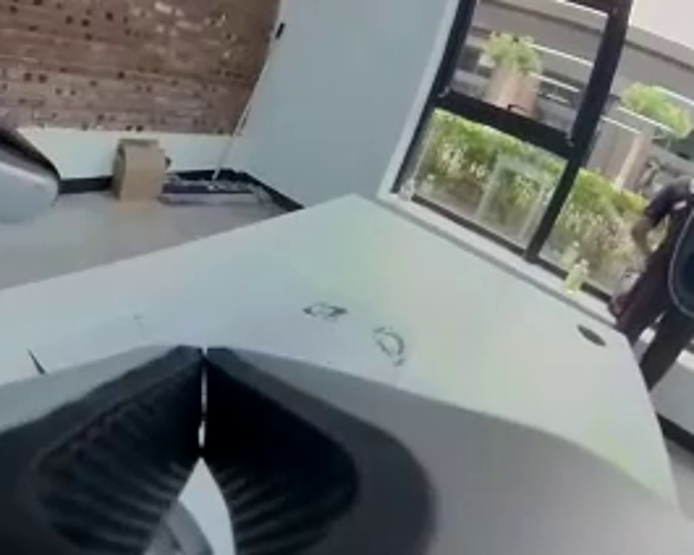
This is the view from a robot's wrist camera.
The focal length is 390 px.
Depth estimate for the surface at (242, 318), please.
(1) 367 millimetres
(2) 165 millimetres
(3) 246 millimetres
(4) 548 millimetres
(1)
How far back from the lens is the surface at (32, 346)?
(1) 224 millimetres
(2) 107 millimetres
(1)
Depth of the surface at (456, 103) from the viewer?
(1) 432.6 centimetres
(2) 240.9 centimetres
(2)
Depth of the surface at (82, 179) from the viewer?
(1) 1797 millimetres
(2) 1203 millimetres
(1)
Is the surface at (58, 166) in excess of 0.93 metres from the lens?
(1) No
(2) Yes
(2)
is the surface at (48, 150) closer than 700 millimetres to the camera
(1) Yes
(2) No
(2)
